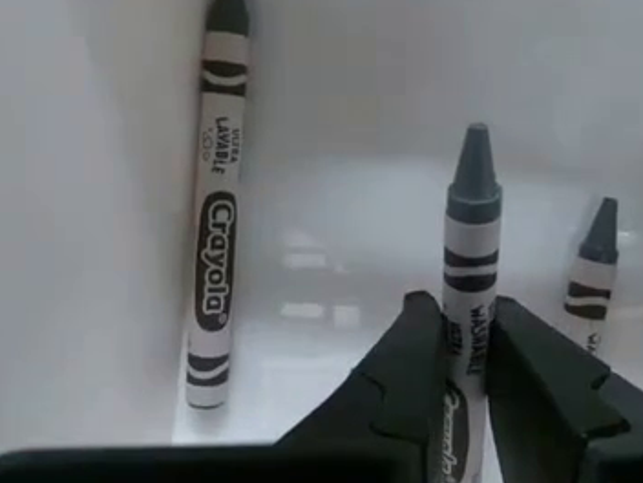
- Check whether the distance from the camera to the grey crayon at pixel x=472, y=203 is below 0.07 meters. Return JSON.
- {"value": false}
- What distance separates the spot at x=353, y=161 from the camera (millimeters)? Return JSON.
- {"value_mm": 125}
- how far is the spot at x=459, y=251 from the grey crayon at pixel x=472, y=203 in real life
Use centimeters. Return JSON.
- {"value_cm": 0.8}
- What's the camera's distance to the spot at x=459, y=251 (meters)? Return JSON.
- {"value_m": 0.095}
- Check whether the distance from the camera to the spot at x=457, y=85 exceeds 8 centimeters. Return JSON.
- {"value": true}
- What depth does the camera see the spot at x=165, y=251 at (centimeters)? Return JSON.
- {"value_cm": 13.8}
